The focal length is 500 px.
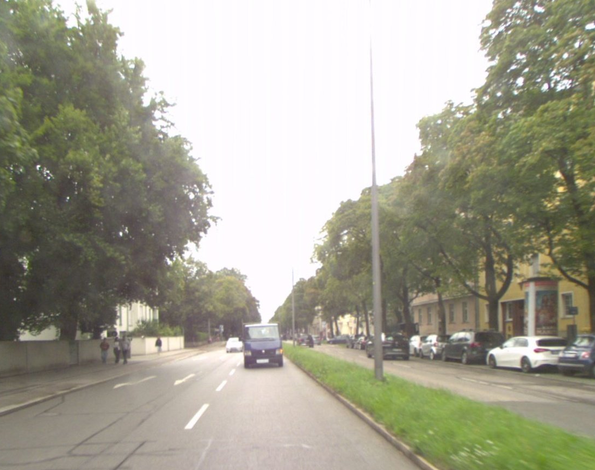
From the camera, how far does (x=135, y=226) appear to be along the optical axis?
61.5 feet

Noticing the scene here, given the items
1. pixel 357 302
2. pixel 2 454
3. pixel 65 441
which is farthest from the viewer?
pixel 357 302

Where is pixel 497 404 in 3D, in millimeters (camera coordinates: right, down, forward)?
(4449, 3804, 10978)

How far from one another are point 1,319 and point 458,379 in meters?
18.0

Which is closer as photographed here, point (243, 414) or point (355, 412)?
point (355, 412)

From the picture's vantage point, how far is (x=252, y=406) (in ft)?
36.5

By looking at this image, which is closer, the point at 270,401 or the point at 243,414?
the point at 243,414

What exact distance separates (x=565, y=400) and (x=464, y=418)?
7.17m

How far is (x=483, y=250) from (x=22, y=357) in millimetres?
25678

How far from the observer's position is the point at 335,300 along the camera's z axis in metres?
70.3

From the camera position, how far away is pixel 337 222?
40700 millimetres

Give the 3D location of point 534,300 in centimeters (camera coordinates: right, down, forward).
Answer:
(1073, 310, 2356)

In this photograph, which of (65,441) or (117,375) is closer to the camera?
(65,441)

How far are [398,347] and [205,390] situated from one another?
50.4 feet

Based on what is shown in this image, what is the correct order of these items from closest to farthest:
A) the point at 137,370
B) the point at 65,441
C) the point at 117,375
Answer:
1. the point at 65,441
2. the point at 117,375
3. the point at 137,370

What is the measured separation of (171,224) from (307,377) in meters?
9.06

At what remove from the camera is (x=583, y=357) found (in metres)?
16.4

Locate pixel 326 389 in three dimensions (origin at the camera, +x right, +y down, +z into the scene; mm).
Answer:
(766, 4203, 13167)

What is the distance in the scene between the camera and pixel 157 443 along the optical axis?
7276 mm

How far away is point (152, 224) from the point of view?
1875 centimetres

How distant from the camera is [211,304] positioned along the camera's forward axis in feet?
236

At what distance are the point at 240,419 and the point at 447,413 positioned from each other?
3925mm

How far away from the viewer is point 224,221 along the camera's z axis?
22718mm
